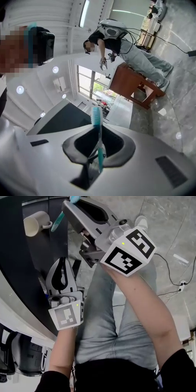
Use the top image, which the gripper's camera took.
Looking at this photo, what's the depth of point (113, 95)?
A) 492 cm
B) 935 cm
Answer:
A
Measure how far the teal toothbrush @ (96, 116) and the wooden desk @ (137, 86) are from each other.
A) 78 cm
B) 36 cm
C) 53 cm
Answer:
A
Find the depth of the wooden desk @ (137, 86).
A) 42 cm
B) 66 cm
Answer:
B
